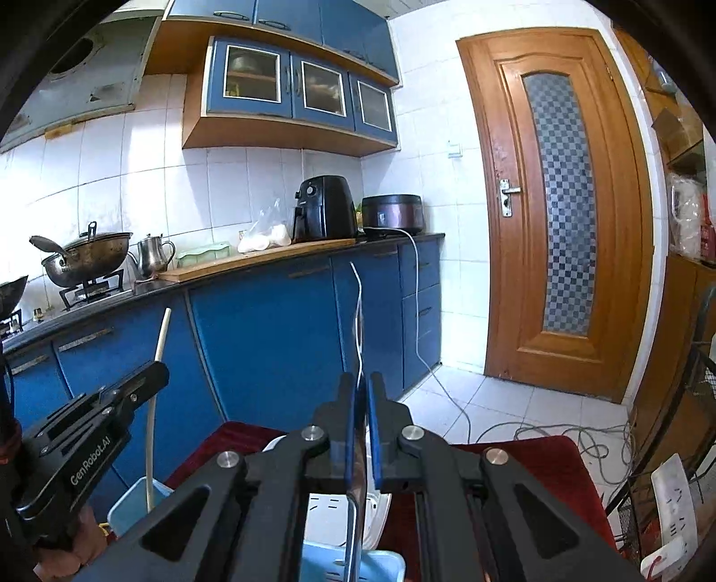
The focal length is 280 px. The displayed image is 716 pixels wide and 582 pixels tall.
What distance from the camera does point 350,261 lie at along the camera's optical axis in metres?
0.943

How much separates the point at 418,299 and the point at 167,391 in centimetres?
111.3

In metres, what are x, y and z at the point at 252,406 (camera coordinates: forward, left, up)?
(0.726, 0.312, -0.278)

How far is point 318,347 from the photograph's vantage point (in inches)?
35.09

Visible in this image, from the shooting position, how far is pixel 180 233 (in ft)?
3.006

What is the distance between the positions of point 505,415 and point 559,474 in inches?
39.72

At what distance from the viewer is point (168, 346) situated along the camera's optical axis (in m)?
0.534

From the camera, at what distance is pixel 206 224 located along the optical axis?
3.265 feet

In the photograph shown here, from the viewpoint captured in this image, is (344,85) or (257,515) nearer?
(257,515)

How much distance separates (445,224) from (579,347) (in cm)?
95.3

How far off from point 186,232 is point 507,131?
149.4cm

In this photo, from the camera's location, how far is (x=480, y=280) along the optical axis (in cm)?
132.8

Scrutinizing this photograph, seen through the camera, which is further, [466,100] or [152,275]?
[466,100]

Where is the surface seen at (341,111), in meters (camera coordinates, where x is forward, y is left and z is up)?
(1.035, 0.082, 0.931)

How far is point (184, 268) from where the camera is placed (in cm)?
67.7

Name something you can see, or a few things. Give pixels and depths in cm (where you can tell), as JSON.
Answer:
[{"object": "white slotted basket", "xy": [376, 506]}, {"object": "power strip", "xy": [671, 506]}, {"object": "chopstick", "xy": [162, 339], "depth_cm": 16.1}, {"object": "metal spoon", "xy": [358, 309]}, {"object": "light blue bin", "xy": [134, 506]}, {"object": "red cloth", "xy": [528, 461]}]

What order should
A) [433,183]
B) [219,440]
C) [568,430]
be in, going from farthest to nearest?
[433,183] > [568,430] > [219,440]

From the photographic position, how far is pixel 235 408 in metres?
0.684
